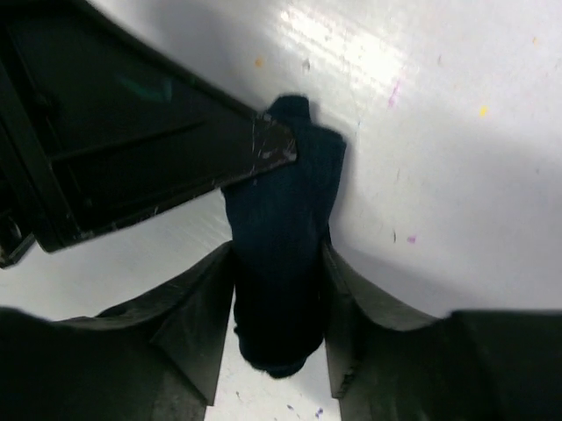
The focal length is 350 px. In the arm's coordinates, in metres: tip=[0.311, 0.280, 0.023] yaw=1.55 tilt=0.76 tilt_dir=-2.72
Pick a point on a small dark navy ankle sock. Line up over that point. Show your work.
Small dark navy ankle sock: pixel (277, 210)
Where the gripper would land: (275, 251)
Gap right in the picture ≈ 0.008 m
Gap up in the picture ≈ 0.021 m
Picture right, in the arm's axes = (cos(yaw), sin(yaw)) = (cos(1.55), sin(1.55)) = (0.021, 1.000)
Picture up, in the arm's axes = (-sin(yaw), cos(yaw)) = (-1.000, 0.021)
Move = gap right * picture right + gap up * picture up = 0.008 * (0.021, 1.000) + 0.021 * (-1.000, 0.021) = (-0.021, 0.008) m
Target = tip + move = (0.311, 0.280) + (-0.021, 0.008) = (0.290, 0.288) m
Length of the move = sqrt((-0.021)^2 + 0.008^2) = 0.022 m
Lined up before the move (within 0.02 m)? 0.022 >= 0.02, so no
